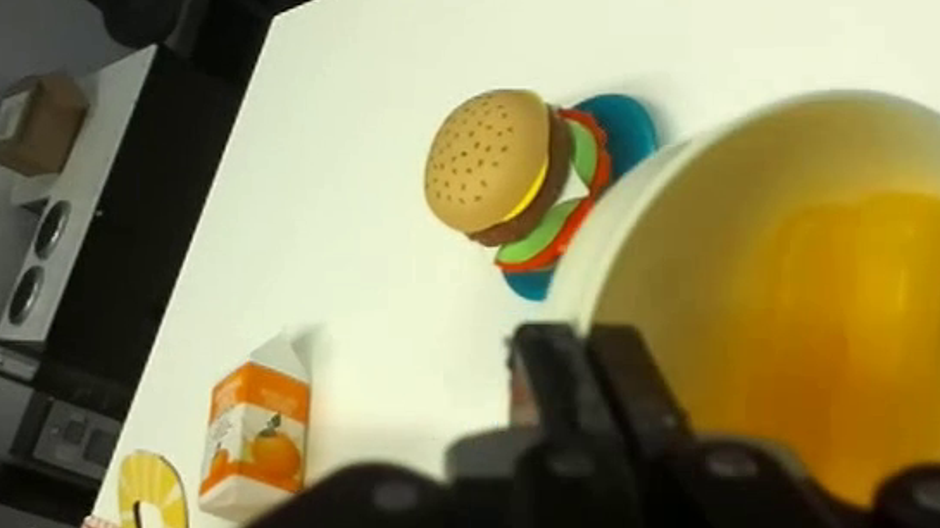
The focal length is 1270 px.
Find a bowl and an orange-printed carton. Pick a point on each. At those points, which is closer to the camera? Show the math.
Bowl: pixel (851, 144), depth ~ 19.5 cm
Orange-printed carton: pixel (259, 399), depth ~ 66.8 cm
Compare the depths: 19.5 < 66.8
Closer: bowl
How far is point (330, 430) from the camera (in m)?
0.665
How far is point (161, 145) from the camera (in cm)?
239.7
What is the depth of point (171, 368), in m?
0.871
